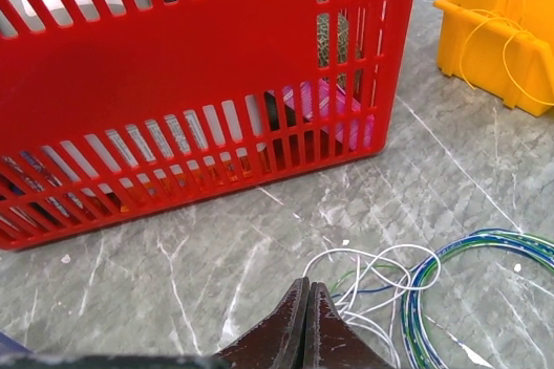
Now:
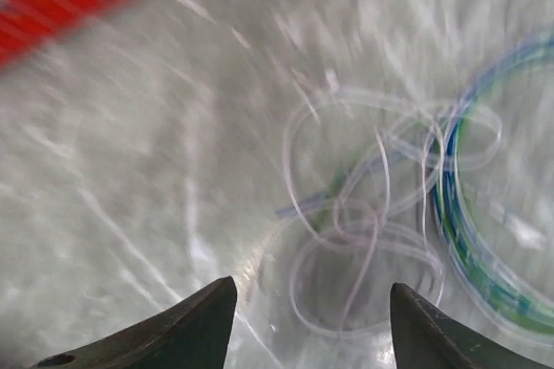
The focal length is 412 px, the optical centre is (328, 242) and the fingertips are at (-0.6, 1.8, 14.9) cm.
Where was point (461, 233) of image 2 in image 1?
[417, 342]
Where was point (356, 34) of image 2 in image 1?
[366, 224]
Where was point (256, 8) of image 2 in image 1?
[310, 205]
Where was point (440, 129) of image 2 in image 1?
[411, 272]
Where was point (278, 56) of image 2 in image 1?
[317, 228]
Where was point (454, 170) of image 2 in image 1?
[417, 295]
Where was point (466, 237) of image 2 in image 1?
[421, 345]
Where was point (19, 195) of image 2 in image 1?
[134, 277]
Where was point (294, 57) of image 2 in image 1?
[326, 230]
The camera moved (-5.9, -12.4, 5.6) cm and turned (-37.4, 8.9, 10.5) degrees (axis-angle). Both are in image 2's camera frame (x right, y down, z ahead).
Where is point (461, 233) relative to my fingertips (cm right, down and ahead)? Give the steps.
Same point in image 1: (417, 342)
Lens distortion: small
With the camera's turn undone = (417, 342) rotated by (37.4, -8.9, -10.5) degrees = (345, 49)
Disparity in y = 49 − 233 = -184 px
Pixels from centre = 49 − 242 = -193 px
Depth = (focal length × move down − pixels from centre × move ahead) / disparity = (412 × (-12.4) − (-193) × 5.6) / (-184) = (-5108.8 − (-1080.8)) / (-184) = -4028 / (-184) = 21.9 cm
Right of the camera = (x − centre x) × depth / focal length = (461 − 328) × 21.9 / 412 = 7.1 cm
Down from the camera = (y − centre y) × depth / focal length = (233 − 242) × 21.9 / 412 = -0.5 cm
From the fingertips = (right, down, depth) − fingertips = (7.1, -0.5, 21.9) − (-0.6, 1.8, 14.9) = (7.7, -2.3, 7.0) cm
Between the fingers? no
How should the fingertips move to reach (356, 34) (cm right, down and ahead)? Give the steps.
Same point in image 1: (366, 224)
Lens distortion: small
With the camera's turn undone = (366, 224) rotated by (37.4, -8.9, -10.5) degrees = (265, -104)
Disparity in y = -104 − 34 = -138 px
Pixels from centre = -104 − 242 = -346 px
Depth = (focal length × move down − pixels from centre × move ahead) / disparity = (412 × (-12.4) − (-346) × 5.6) / (-138) = (-5108.8 − (-1937.6)) / (-138) = -3171.2 / (-138) = 23.0 cm
Right of the camera ≈ 1.6 cm
Down from the camera ≈ -11.8 cm
From the fingertips = (right, down, depth) − fingertips = (1.6, -11.8, 23.0) − (-0.6, 1.8, 14.9) = (2.2, -13.6, 8.1) cm
Between the fingers? no
